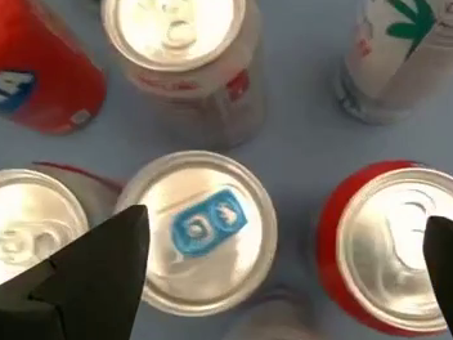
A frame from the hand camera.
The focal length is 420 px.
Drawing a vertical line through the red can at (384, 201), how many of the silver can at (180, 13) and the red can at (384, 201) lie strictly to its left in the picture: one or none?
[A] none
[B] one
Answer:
[B] one
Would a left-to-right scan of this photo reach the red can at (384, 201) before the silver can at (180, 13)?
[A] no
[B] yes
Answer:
[A] no
